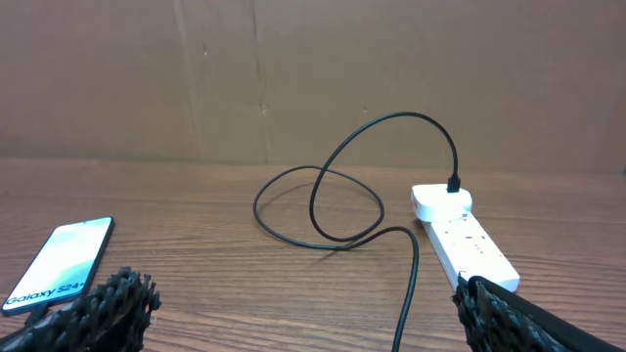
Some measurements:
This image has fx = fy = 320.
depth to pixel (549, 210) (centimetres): 46.2
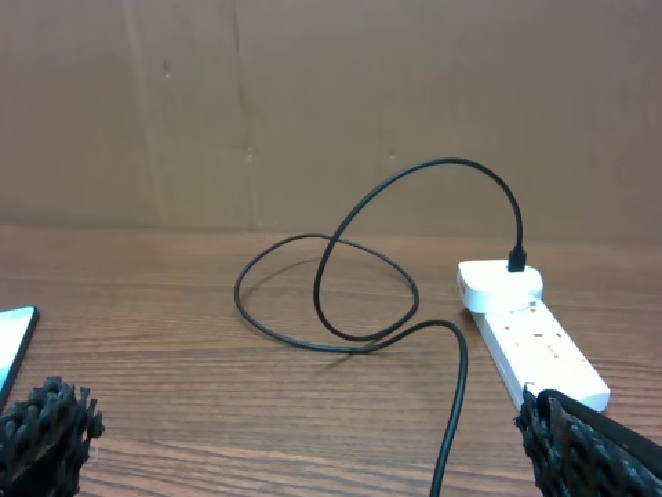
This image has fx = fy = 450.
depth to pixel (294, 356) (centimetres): 39.6
